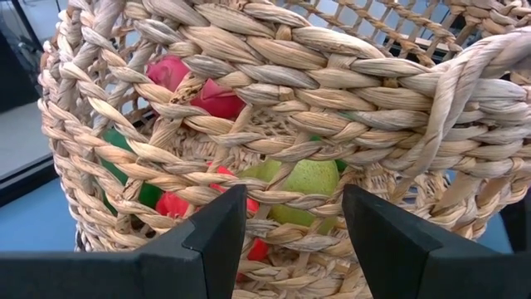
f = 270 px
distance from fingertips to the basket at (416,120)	53 millimeters
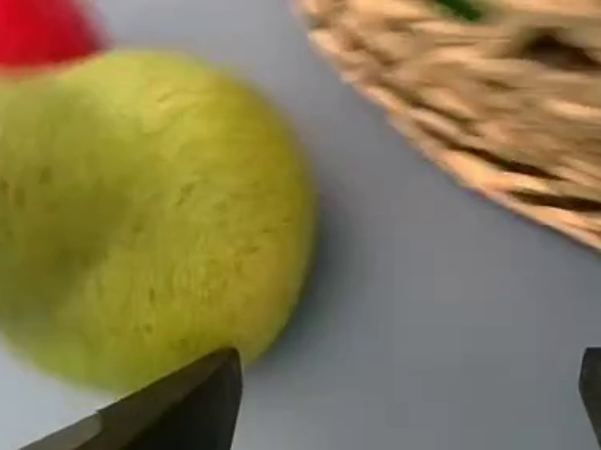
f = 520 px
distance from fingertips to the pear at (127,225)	67 millimeters
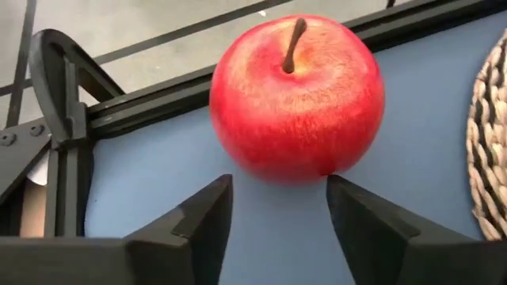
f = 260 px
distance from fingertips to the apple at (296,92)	42 millimeters
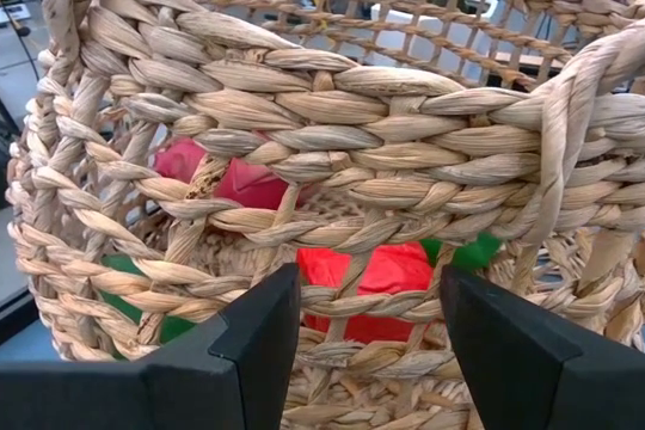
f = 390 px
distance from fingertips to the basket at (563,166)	57 millimeters
